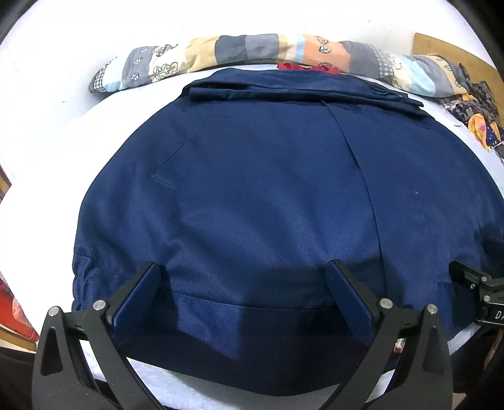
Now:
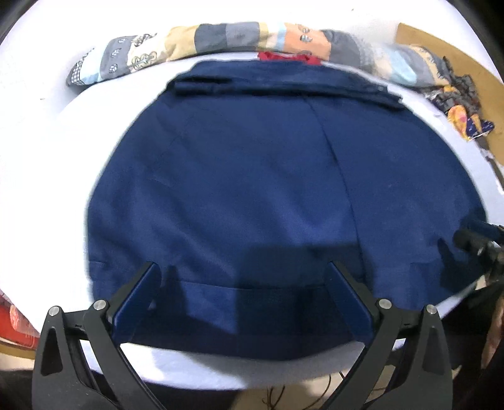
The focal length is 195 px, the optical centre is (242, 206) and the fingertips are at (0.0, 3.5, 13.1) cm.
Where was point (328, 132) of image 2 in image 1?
[348, 137]
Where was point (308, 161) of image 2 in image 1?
[327, 164]
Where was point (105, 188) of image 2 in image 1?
[104, 184]
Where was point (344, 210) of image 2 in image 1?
[366, 219]
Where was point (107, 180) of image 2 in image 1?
[108, 177]
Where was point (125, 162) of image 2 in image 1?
[129, 161]
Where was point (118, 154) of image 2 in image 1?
[122, 153]
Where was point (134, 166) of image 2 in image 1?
[138, 166]
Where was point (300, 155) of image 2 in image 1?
[318, 158]
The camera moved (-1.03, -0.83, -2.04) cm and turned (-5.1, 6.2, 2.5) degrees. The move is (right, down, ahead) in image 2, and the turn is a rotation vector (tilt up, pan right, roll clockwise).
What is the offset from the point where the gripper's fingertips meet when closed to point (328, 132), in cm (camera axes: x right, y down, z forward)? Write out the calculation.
Match in image 1: (348, 137)
Lens distortion: too large to triangulate
Depth by eye ≈ 19.2 cm
Right of the camera ≈ 9.6 cm
Down from the camera ≈ -8.2 cm
Offset = (right, down, depth) − fingertips = (9.6, -8.2, 19.2) − (0.0, 3.5, 13.1) = (9.6, -11.7, 6.1) cm
Is that point where the fingertips would close? no
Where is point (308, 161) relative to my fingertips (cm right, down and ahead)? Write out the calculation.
Match in image 1: (327, 164)
Lens distortion: small
Without the rotation = (327, 164) rotated by (5.1, -6.2, -2.5) degrees = (302, 144)
Parallax in y = 144 − 161 = -17 px
Pixels from centre = 144 − 206 = -62 px
Depth = (focal length × move down − pixels from centre × move ahead) ÷ parallax = (195 × (-0.83) − (-62) × (-2.04)) ÷ (-17) = (-161.85 − 126.48) ÷ (-17) = -288.33 ÷ (-17) = 17.0 cm
Right of the camera ≈ 6.1 cm
Down from the camera ≈ -4.2 cm
Offset = (right, down, depth) − fingertips = (6.1, -4.2, 17.0) − (0.0, 3.5, 13.1) = (6.1, -7.7, 3.9) cm
Is that point where the fingertips would close? no
